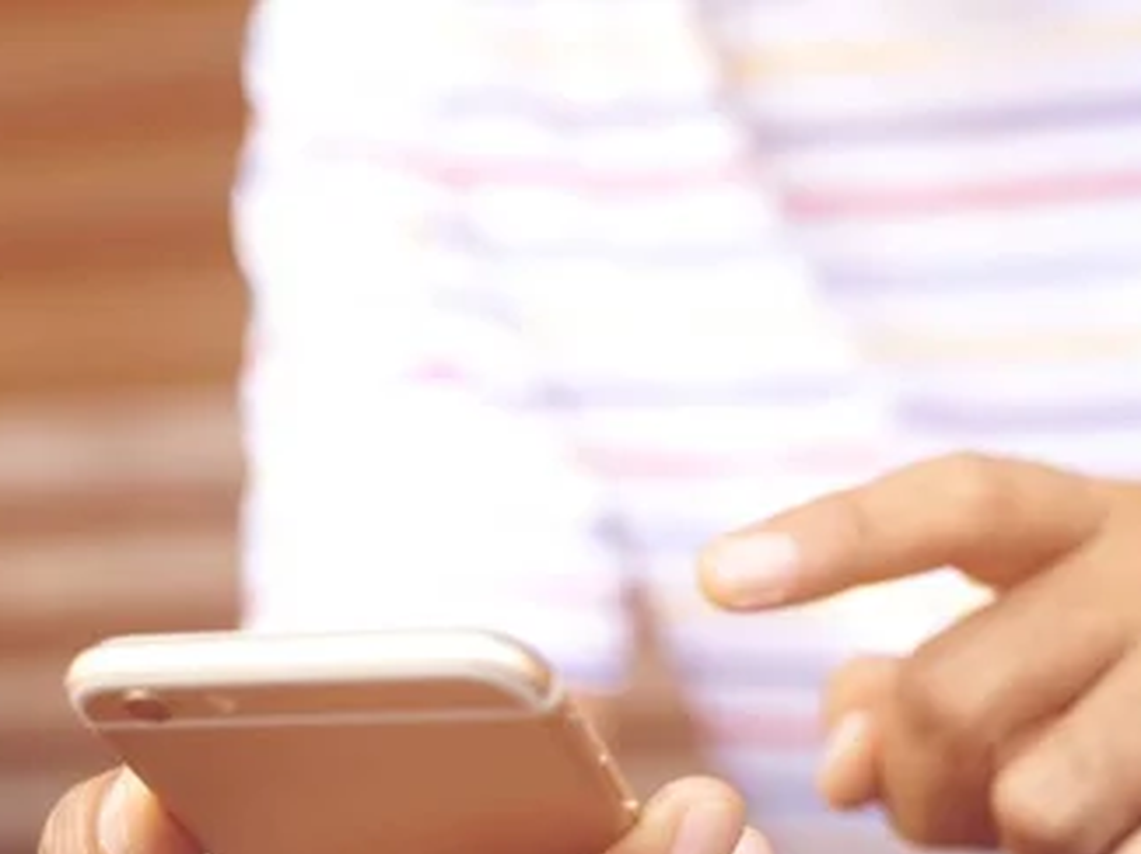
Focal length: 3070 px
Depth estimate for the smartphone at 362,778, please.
~15.6 inches.
